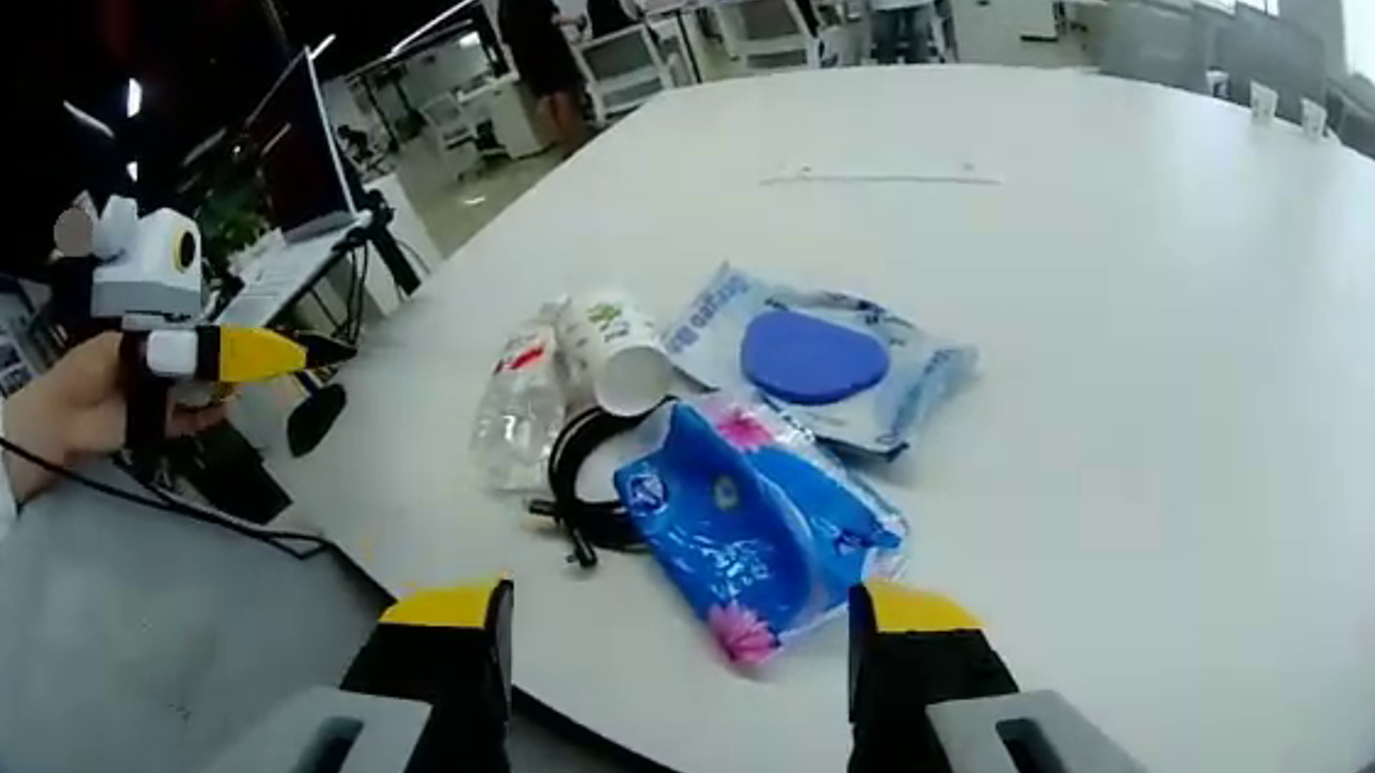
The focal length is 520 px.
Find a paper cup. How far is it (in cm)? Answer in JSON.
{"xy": [610, 341], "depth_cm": 31.5}
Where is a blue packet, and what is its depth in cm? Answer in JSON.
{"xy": [762, 529], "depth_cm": 23.8}
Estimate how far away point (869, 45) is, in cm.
237.3
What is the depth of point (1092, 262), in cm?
32.5
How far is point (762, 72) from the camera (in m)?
2.51
